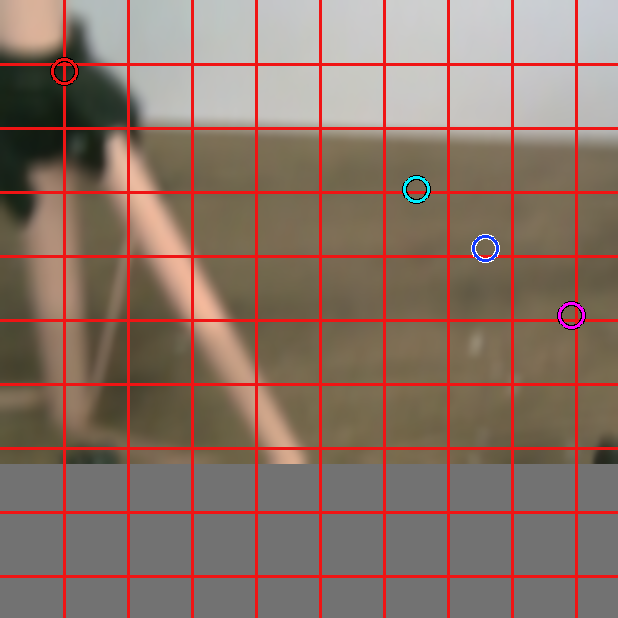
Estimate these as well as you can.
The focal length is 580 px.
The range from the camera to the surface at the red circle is 6.5 inches.
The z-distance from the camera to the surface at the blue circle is 22.5 inches.
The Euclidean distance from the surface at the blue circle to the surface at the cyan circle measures 3.8 inches.
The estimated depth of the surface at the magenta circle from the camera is 21.0 inches.
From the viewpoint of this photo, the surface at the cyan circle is 24.1 inches away.
